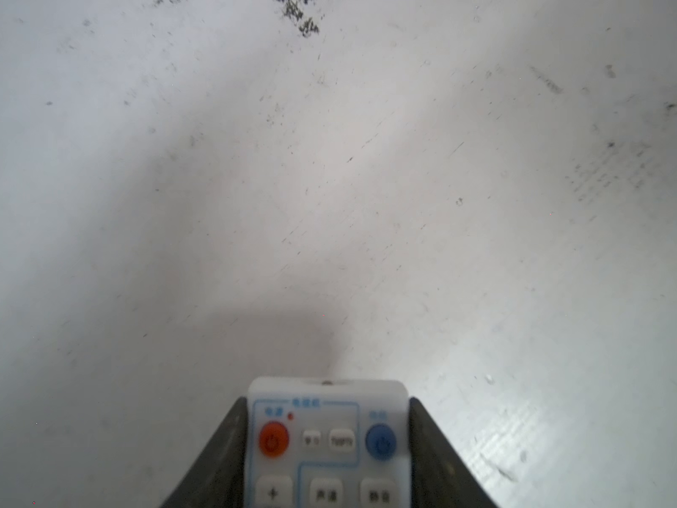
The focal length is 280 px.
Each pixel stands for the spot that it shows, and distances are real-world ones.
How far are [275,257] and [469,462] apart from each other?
13.1cm

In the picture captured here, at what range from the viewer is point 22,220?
169 millimetres

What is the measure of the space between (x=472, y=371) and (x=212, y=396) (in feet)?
0.429

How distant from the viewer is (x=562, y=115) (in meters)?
0.160

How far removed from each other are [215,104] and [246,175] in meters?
0.051

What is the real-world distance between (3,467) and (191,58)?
0.800 ft

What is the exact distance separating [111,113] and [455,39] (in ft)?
0.722

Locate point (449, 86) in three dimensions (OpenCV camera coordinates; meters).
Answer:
(0.064, -0.091, 0.166)

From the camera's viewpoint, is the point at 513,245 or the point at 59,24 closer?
the point at 513,245

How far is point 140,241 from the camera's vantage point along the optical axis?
0.162 m

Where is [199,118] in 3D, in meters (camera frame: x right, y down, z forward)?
(-0.087, -0.079, 0.173)

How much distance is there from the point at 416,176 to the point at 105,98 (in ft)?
0.675

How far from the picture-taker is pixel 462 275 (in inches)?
5.86

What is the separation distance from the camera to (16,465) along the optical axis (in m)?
0.146

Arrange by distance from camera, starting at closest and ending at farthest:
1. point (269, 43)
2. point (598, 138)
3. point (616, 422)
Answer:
point (616, 422) < point (598, 138) < point (269, 43)

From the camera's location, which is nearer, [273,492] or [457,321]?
[273,492]

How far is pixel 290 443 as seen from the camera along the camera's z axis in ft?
0.270

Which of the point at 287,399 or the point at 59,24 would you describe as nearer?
the point at 287,399

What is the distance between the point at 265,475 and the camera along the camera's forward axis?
0.264 ft

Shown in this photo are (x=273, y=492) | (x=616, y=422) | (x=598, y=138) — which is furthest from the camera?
(x=598, y=138)

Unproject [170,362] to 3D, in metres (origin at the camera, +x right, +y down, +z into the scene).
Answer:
(-0.091, 0.054, 0.150)

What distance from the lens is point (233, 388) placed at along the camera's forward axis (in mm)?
146

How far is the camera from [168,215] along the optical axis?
164 millimetres
